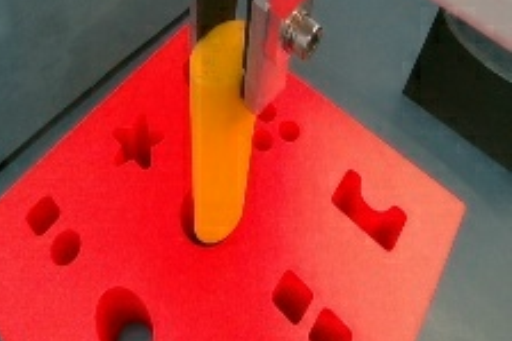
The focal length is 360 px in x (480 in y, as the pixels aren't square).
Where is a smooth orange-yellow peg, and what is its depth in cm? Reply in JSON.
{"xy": [222, 127], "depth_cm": 15.5}
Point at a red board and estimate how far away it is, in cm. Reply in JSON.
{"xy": [312, 312], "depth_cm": 19.6}
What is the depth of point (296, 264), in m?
0.209
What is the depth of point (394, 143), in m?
0.312
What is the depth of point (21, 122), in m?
0.308
